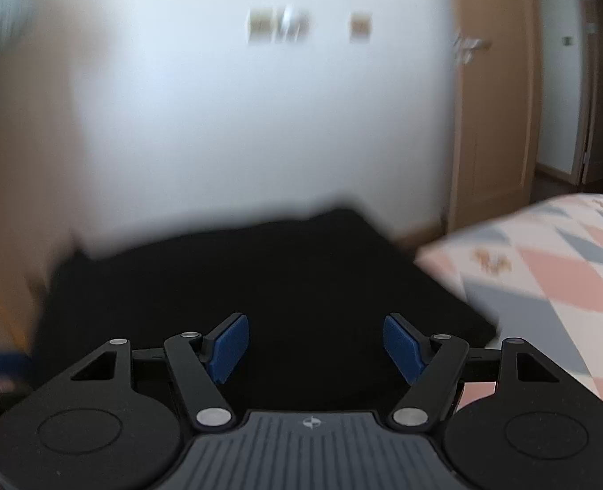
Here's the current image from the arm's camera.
Along the optical axis, point (451,111) is offset behind point (146,464) by 1.35 m.
The camera sees point (378,148) at a depth of 1.33 m.
Point (320,49) and point (535,191) differ in depth, and the closer of them is point (320,49).
